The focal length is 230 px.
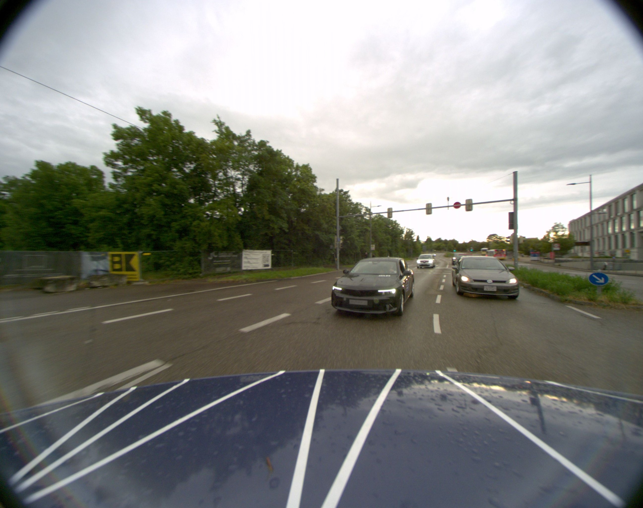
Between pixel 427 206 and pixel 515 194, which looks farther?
pixel 427 206

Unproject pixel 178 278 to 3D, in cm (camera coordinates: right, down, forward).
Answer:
(-957, 144, 1503)

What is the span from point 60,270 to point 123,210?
16.1 ft

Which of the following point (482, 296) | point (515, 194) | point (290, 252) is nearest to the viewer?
point (482, 296)

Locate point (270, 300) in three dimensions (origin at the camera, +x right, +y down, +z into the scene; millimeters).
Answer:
(-1994, 1677, 8602)

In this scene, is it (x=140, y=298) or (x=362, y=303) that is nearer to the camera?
(x=362, y=303)

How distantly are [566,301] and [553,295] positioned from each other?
820 millimetres

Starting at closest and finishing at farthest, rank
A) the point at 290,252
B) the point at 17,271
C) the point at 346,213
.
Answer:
the point at 17,271 → the point at 290,252 → the point at 346,213

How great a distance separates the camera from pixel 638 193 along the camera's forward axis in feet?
149

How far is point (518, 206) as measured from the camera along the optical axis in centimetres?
1711

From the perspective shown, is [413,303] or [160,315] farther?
[413,303]

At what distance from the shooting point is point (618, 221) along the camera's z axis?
5298 centimetres

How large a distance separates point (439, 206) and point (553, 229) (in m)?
31.1

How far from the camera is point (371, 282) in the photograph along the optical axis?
6909 millimetres

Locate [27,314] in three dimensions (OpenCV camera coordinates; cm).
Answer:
(-936, 182, 716)

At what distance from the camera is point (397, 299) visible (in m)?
5.78

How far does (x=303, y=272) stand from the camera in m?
18.2

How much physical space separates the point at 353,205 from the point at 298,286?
36431 millimetres

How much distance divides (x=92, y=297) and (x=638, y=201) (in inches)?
3252

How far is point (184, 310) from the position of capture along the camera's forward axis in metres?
7.23

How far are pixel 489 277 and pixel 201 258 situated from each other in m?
16.4

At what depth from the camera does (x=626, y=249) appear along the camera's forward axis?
48845mm

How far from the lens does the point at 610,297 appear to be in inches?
287
